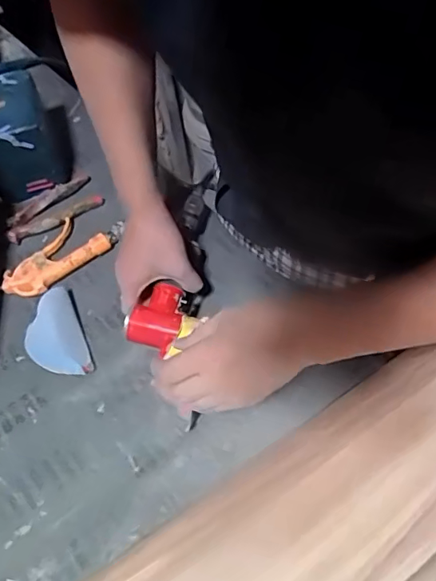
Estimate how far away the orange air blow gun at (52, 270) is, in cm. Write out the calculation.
Edge pixels: (7, 294), (121, 221)
Physical size across the view: about 16.9 cm
Size in pixels = sqrt((121 - 7)^2 + (294 - 221)^2) = 135 px
Focal length: about 500 px
Distance = focal length * physical size / size in pixels = 500 * 16.9 / 135 = 62.6 cm
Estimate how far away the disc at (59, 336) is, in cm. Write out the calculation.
Edge pixels: (53, 286), (82, 375)
Physical size across the view: about 10.5 cm
Size in pixels = sqrt((82 - 53)^2 + (375 - 286)^2) = 94 px
Distance = focal length * physical size / size in pixels = 500 * 10.5 / 94 = 55.9 cm
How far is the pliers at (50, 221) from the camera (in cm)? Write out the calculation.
Edge pixels: (9, 241), (100, 195)
Physical size across the view: about 13.7 cm
Size in pixels = sqrt((100 - 9)^2 + (241 - 195)^2) = 102 px
Distance = focal length * physical size / size in pixels = 500 * 13.7 / 102 = 67.2 cm
